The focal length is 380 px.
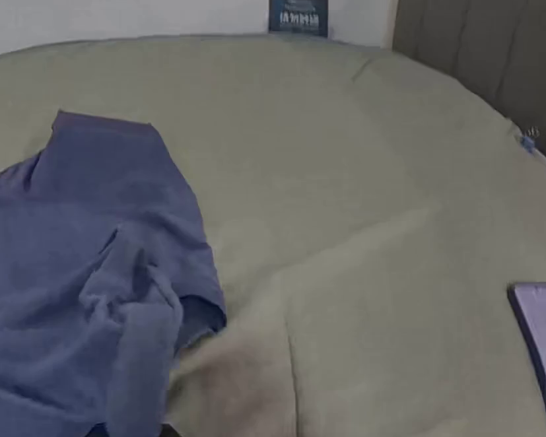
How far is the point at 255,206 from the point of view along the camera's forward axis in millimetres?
349

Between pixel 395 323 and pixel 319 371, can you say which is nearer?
pixel 319 371

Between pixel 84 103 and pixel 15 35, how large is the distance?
0.645 meters

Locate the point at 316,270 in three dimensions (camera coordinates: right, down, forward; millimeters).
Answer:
(35, 40, 301)

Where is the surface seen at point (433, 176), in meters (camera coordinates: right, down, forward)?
(0.196, -0.052, 0.440)

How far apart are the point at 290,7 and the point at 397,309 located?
97.7 centimetres

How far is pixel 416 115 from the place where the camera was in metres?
0.572

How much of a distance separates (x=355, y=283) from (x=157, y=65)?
0.572 metres

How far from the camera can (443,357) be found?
26.0cm

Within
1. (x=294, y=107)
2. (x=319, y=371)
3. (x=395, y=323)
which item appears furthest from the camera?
(x=294, y=107)

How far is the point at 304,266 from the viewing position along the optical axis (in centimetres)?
30.2

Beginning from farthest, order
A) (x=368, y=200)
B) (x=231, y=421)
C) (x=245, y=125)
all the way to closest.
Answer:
1. (x=245, y=125)
2. (x=368, y=200)
3. (x=231, y=421)

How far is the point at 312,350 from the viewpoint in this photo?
0.246 metres

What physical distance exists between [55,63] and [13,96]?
21.4 centimetres

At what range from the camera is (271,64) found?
712mm

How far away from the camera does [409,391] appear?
0.235 metres

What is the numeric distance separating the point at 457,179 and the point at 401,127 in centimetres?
12.5

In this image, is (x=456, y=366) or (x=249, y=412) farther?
(x=456, y=366)

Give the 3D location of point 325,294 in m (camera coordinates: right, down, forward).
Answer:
(0.041, 0.055, 0.284)

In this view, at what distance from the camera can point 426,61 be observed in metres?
0.858

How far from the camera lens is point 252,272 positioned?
0.288 m

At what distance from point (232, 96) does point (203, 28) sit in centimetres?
56.9

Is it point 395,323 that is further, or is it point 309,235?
point 309,235
